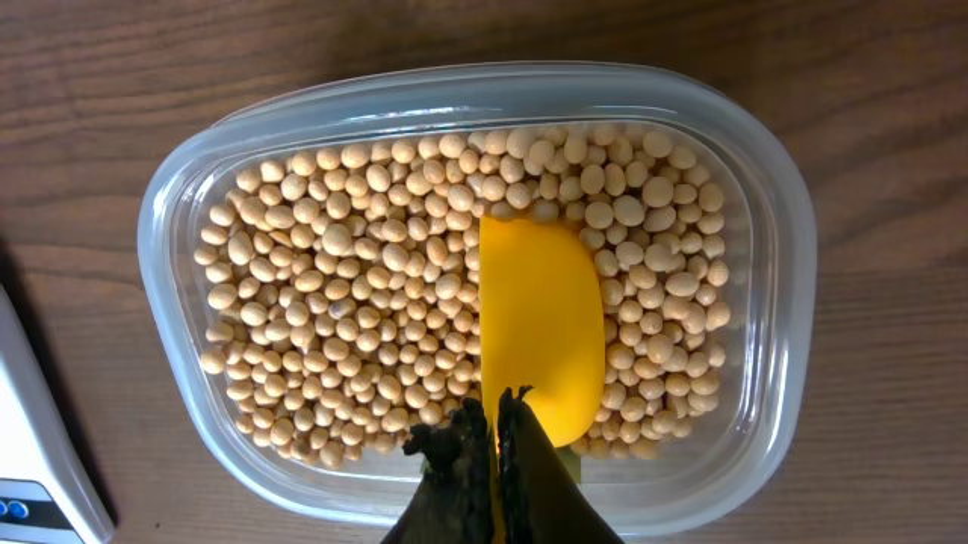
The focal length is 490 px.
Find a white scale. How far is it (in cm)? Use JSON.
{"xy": [52, 508], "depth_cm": 25.6}
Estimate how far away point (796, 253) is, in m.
0.10
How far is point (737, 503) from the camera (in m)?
0.12
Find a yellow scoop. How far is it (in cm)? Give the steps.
Pixel: (542, 330)
Edge pixels: (481, 332), (602, 332)
Size in pixels = 602 − 481 = 121 px
Actual size ≈ 2.9 cm
Depth = focal length × actual size ÷ size in pixels = 490 × 2.9 ÷ 121 = 11.7 cm
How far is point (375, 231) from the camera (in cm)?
13.5
